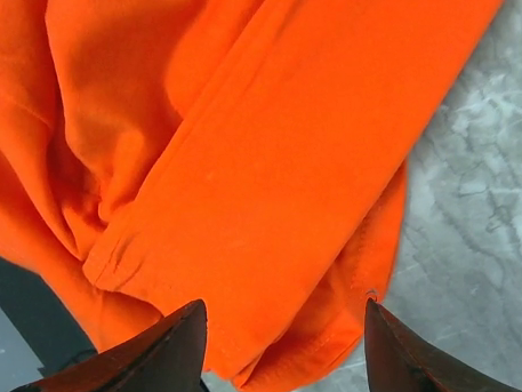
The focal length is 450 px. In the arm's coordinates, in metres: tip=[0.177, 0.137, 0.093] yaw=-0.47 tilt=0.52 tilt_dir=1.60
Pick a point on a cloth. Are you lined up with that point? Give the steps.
Cloth: pixel (177, 144)
Going straight down, the gripper lands at: (318, 252)
Offset right in the picture ≈ -0.054 m
Offset up in the picture ≈ 0.045 m
Picture right, in the arm's axes = (cos(yaw), sin(yaw)) = (cos(-0.47), sin(-0.47)) = (0.892, -0.453)
Picture up, in the arm's axes = (-sin(yaw), cos(yaw)) = (0.453, 0.892)
Move = offset right × picture right + offset up × picture up = -0.054 × (0.892, -0.453) + 0.045 × (0.453, 0.892) = (-0.028, 0.065) m
Target = tip + move = (0.177, 0.137) + (-0.028, 0.065) = (0.149, 0.202) m
Length of the move = √((-0.028)² + 0.065²) = 0.071 m
Lined up (within 0.02 m)? 0.071 ≥ 0.02, so no
